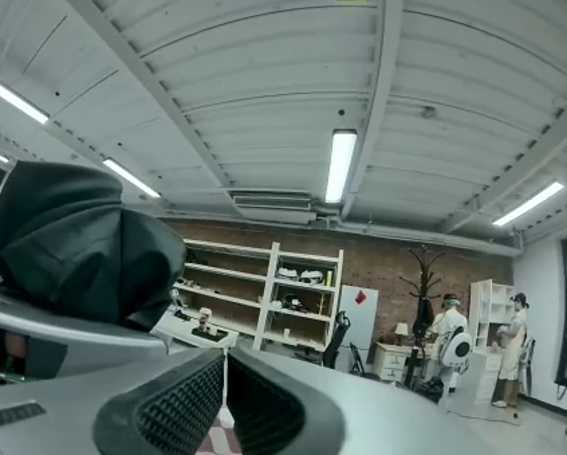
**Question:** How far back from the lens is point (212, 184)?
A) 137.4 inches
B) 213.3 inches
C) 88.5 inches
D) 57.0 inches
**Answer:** A)

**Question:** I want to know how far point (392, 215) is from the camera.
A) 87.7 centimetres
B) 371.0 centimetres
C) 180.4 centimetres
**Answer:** B)

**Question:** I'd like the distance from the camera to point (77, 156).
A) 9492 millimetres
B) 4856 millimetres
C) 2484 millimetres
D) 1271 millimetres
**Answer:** C)

